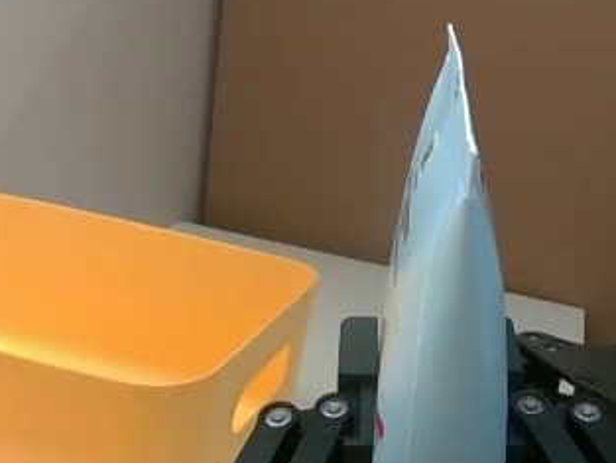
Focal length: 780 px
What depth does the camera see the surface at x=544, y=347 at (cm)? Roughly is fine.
Around 25 cm.
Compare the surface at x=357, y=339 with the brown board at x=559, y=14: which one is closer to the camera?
I'd say the surface at x=357, y=339.
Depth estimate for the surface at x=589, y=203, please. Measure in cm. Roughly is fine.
Somewhere near 81 cm.
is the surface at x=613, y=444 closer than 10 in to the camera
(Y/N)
Y
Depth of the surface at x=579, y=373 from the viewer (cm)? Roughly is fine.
Roughly 24 cm.
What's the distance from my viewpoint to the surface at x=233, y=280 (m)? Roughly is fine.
Depth: 0.56 m.
